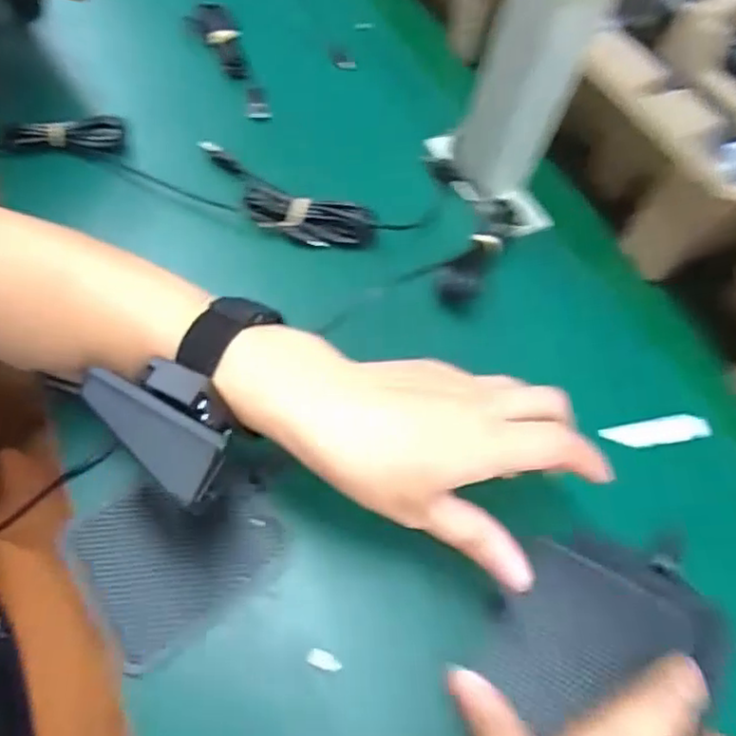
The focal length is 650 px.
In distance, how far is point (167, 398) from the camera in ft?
0.850

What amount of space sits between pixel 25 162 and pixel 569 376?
400mm

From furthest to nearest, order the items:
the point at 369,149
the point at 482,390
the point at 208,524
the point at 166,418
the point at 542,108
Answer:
the point at 369,149 → the point at 542,108 → the point at 208,524 → the point at 482,390 → the point at 166,418

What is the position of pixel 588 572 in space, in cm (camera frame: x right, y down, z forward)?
(10.7, 9.8, 37.0)

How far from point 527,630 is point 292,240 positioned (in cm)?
25.5

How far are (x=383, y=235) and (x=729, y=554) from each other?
0.276 meters

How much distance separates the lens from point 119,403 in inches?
10.20

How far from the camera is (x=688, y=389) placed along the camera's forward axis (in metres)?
0.426

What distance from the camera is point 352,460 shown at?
282 millimetres

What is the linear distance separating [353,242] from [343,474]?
0.192 meters

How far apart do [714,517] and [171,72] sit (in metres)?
0.703

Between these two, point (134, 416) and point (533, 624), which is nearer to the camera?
point (134, 416)

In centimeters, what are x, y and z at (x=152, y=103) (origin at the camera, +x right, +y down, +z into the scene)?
(-28.7, -35.0, 78.3)

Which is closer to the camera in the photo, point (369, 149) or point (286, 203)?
point (286, 203)

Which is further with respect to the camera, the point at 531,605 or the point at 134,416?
the point at 531,605

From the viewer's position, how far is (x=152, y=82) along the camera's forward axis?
76.2 centimetres

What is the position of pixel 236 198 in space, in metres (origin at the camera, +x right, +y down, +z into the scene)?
(-0.091, -0.116, 0.418)

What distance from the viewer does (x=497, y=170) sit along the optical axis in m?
0.441

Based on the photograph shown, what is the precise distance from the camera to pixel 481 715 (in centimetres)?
30.7

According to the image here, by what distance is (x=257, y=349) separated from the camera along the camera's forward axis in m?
0.282

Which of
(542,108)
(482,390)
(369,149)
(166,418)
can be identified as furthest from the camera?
(369,149)

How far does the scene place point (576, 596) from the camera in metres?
0.369
